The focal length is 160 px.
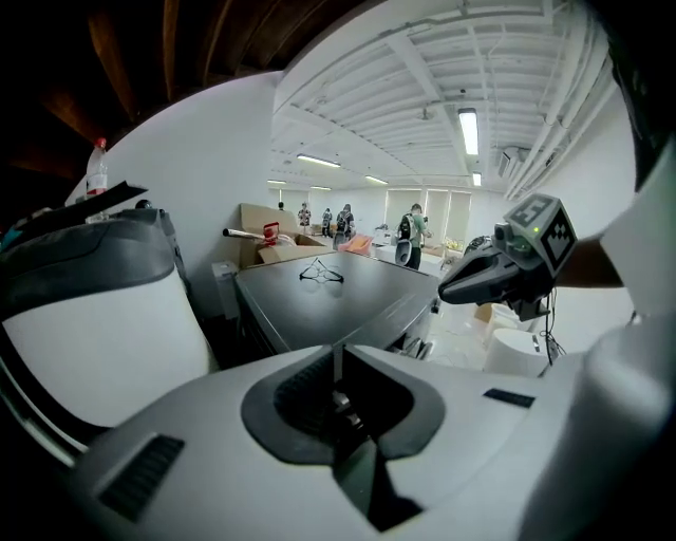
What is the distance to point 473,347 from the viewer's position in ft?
4.970

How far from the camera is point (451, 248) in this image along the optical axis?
486.6 centimetres

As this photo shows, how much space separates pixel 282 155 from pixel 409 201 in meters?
4.514

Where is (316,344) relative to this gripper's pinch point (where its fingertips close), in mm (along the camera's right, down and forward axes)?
(-41, 71, 129)

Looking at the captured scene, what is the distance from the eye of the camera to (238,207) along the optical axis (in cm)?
122.6

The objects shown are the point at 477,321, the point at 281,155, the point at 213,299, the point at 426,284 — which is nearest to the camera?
the point at 426,284

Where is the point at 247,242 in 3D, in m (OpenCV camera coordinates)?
(-0.602, -0.171, 0.978)

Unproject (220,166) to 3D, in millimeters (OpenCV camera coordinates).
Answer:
(-950, -826, 982)

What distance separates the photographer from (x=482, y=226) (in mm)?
4039

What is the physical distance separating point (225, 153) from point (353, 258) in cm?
135.2

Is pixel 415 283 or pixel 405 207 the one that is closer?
pixel 415 283

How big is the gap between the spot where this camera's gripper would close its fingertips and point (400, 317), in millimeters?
254

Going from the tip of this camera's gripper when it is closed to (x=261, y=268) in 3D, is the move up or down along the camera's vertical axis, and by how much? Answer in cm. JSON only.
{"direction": "up", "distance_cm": 4.9}

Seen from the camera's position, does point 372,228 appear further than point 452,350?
Yes

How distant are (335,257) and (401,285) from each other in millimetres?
358

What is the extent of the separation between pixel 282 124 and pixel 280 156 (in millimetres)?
1708

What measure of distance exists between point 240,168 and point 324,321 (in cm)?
150.9

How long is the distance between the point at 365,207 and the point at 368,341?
19.601 feet

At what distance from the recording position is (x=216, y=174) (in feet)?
3.229

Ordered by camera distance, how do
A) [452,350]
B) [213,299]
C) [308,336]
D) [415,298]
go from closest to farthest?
[308,336]
[415,298]
[213,299]
[452,350]

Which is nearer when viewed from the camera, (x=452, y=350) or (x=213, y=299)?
(x=213, y=299)

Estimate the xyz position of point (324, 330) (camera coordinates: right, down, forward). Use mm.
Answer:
(-22, 114, 276)

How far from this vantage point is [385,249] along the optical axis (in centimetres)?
384.9

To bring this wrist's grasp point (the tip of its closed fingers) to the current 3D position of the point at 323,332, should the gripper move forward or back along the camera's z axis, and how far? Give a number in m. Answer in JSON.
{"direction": "forward", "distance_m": 0.160}

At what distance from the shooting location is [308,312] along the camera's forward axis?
32.5 centimetres

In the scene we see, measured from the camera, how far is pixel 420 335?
0.400 m

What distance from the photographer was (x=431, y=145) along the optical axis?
2.449 metres
